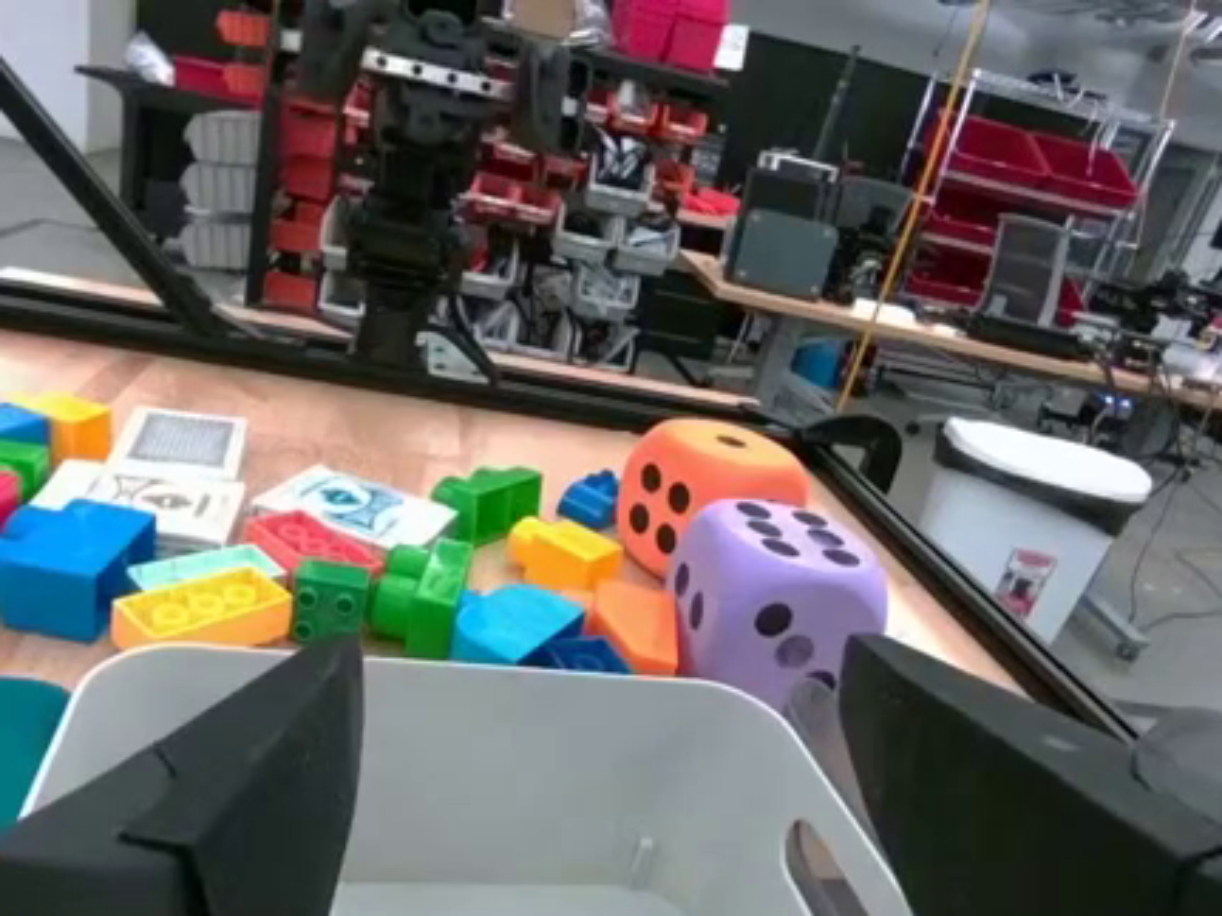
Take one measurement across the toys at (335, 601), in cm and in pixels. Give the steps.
Real span ≈ 3.2 cm
Opposite edges: (293, 601), (367, 601)
Span in the image = 367 - 293 = 74 px
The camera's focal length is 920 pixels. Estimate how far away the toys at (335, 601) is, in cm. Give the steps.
Distance from the camera = focal length · real span / span in the image = 920 · 3.2 / 74 = 39.8 cm
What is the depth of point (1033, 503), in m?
2.008
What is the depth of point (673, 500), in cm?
50.5
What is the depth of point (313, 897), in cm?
8.6
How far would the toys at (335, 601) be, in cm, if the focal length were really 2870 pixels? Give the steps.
Distance from the camera = focal length · real span / span in the image = 2870 · 3.2 / 74 = 124.1 cm
